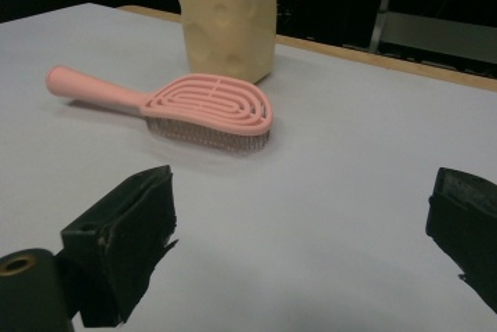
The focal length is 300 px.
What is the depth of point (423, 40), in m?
1.471
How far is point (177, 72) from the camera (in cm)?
37.4
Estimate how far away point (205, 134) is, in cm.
26.0
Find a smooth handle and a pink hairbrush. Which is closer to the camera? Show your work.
Smooth handle: pixel (72, 85), depth ≈ 28.5 cm
Pink hairbrush: pixel (210, 109), depth ≈ 24.8 cm
Compare the depths: 24.8 < 28.5
Answer: pink hairbrush
